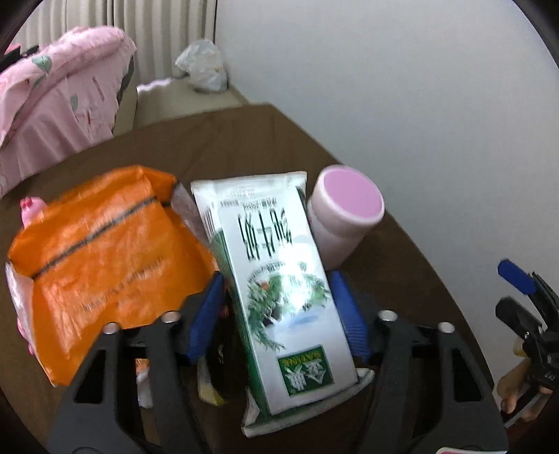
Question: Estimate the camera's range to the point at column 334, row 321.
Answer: 103 millimetres

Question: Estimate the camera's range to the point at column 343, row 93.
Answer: 568 millimetres

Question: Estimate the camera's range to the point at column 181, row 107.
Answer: 1178 millimetres

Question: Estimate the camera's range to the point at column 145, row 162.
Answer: 195 millimetres

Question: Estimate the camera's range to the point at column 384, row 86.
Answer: 433 millimetres

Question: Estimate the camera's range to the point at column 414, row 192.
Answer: 484 millimetres

